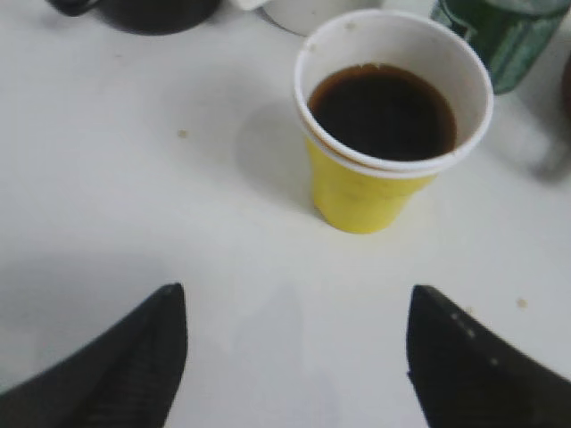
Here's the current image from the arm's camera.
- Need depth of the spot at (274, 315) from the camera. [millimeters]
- 203 mm from the camera.
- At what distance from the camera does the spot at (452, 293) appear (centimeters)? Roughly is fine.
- It's roughly 21 cm from the lens.
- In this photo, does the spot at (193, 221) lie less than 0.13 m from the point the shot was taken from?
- No
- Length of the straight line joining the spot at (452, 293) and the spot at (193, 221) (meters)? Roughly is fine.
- Around 0.13 m, point to point.
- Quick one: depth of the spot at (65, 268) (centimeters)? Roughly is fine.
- Estimated at 21 cm.
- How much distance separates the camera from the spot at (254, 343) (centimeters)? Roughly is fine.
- 20 cm from the camera.
